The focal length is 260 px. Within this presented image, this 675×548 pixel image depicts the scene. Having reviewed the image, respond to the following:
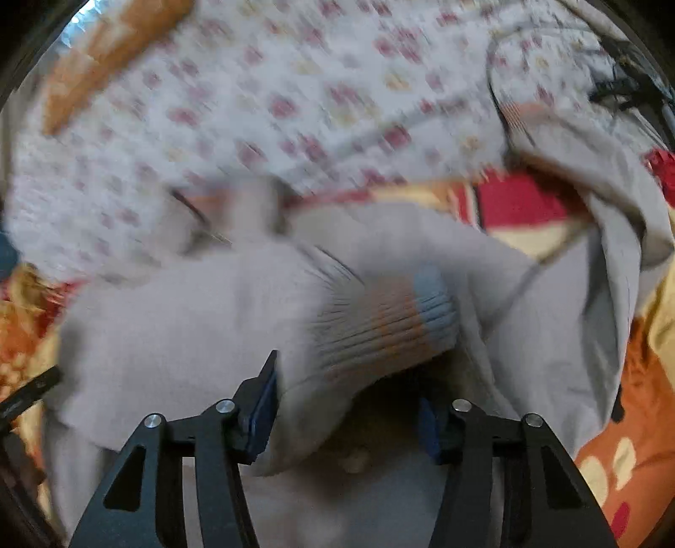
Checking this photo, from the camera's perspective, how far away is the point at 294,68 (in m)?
0.203

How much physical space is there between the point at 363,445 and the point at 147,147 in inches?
14.94

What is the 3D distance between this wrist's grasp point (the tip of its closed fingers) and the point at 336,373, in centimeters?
3.8

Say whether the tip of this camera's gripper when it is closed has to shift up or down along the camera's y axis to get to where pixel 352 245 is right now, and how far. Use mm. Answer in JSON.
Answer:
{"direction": "up", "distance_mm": 63}

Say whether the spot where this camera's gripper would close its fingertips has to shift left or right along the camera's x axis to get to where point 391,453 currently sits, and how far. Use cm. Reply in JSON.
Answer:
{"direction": "right", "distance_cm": 2.1}

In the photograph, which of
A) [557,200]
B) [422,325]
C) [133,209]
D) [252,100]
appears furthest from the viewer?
[133,209]

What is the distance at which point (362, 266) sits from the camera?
0.147 m

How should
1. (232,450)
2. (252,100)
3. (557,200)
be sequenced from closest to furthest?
(232,450)
(557,200)
(252,100)

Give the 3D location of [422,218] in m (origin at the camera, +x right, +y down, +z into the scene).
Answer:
(0.053, -0.046, 0.162)

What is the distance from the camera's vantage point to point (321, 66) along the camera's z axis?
0.658 ft

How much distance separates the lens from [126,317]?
18.2cm

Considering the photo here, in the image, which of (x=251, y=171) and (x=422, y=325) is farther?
(x=251, y=171)

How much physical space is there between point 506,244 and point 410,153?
135 mm

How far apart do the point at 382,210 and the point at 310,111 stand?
5.47 inches

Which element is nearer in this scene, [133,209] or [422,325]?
[422,325]

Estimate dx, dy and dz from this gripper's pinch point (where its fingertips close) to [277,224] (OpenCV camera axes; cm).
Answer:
(-5.4, -8.8, 7.2)

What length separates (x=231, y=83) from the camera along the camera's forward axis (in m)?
0.208

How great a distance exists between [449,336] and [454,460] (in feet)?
0.142

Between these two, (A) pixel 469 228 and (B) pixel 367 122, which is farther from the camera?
(B) pixel 367 122

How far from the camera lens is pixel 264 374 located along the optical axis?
9.6cm

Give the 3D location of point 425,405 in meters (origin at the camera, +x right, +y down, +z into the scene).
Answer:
(0.030, 0.041, 0.083)

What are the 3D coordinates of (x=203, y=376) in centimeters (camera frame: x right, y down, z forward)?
(-8.7, 5.5, 13.9)

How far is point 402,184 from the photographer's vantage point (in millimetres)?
250

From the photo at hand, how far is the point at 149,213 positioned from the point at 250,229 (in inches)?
7.30

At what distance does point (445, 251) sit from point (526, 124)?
0.593ft

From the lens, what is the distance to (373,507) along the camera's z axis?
0.082 metres

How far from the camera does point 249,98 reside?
21.1 cm
